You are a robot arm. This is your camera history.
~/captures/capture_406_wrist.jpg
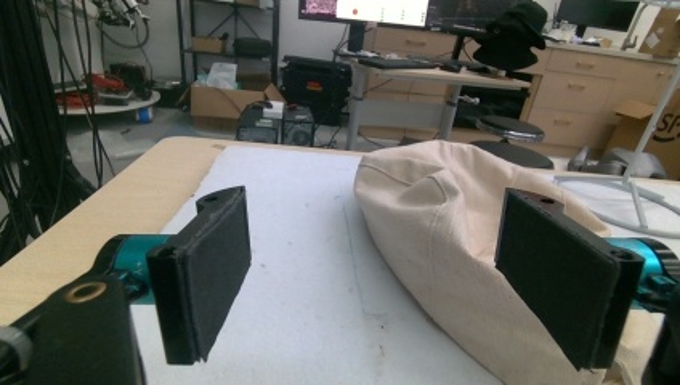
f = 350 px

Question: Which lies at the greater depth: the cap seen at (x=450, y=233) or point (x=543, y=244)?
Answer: cap seen at (x=450, y=233)

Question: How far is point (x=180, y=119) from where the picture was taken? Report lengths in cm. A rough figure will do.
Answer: 250

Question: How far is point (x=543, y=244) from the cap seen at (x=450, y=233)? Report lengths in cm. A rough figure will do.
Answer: 9

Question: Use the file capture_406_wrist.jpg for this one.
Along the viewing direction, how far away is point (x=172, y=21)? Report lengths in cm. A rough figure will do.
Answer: 258

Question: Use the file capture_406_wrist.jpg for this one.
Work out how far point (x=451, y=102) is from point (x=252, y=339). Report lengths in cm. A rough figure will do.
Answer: 196

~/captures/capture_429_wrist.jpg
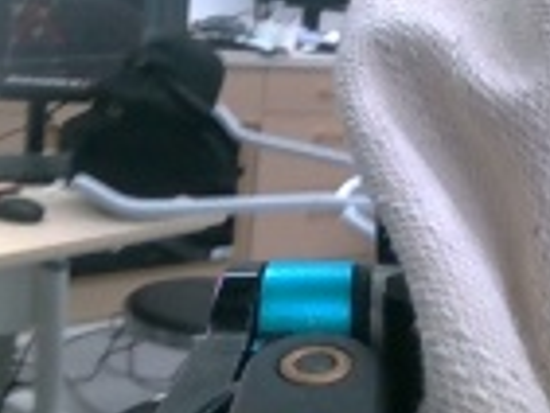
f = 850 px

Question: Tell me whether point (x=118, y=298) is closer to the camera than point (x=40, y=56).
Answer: no

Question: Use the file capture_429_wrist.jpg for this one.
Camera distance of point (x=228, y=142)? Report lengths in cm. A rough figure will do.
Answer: 156

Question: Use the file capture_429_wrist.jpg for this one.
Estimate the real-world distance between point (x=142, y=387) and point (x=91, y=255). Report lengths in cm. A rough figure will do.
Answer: 48

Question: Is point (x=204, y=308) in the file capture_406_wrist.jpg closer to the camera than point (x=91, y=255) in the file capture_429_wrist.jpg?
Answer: yes

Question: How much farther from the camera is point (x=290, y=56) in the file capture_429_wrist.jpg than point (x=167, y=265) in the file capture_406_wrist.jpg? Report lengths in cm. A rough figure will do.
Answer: 275

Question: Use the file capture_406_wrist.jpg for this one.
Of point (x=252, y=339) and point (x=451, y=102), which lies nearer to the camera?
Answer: point (x=252, y=339)

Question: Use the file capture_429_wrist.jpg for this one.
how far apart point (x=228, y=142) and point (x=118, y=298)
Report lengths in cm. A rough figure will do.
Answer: 122

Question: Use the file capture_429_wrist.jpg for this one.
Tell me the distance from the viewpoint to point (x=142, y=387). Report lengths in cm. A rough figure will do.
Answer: 228

